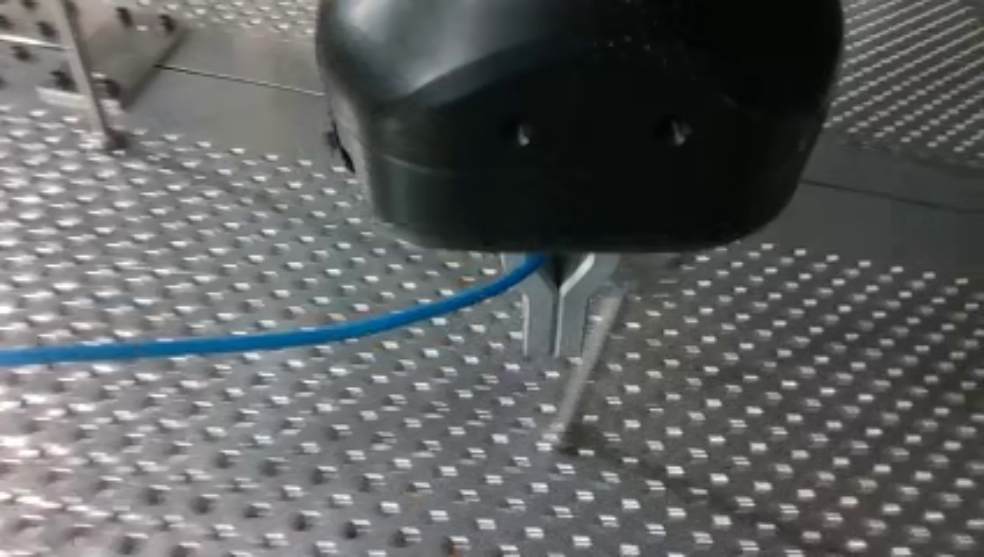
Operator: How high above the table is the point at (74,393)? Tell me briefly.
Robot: Its height is 0 millimeters.
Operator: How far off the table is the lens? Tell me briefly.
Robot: It's 280 millimeters up.
